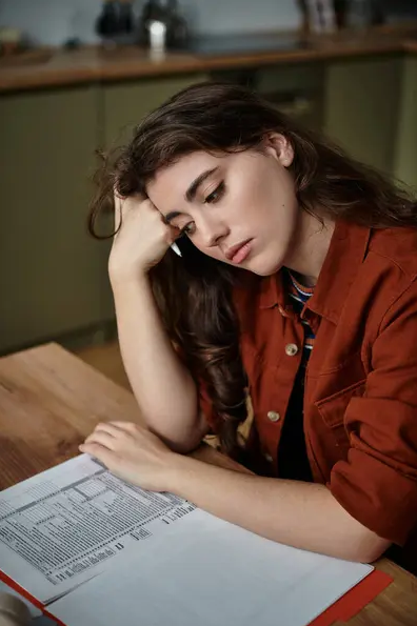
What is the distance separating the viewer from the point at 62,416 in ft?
4.09

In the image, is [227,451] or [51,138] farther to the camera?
[51,138]

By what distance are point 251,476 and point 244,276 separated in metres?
0.43

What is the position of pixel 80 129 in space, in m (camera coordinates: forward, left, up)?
(2.82, 0.43, 0.62)

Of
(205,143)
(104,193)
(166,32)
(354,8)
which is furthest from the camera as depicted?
(354,8)

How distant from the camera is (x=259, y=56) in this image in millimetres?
3131

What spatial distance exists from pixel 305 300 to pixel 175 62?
1.78 m

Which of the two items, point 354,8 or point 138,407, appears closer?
point 138,407

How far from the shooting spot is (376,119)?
3.82m

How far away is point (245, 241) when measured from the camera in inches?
46.6

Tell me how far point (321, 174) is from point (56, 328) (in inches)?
75.5

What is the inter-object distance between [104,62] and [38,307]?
0.89 m

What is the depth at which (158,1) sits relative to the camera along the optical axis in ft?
11.2

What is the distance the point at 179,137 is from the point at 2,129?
1.67 meters

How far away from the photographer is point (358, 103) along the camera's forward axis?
12.1 feet

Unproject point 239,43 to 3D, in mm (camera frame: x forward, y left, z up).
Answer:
(3452, -129, 1121)

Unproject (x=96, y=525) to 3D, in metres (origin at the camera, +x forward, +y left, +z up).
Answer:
(1.01, 0.14, -0.26)

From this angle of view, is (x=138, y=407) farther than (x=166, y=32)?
No

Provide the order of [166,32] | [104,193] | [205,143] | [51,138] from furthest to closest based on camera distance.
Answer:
[166,32] → [51,138] → [104,193] → [205,143]

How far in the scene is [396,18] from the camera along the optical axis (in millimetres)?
4267

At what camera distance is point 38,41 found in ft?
10.6

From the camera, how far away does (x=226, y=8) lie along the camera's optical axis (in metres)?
3.74

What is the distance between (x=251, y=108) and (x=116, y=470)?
21.9 inches
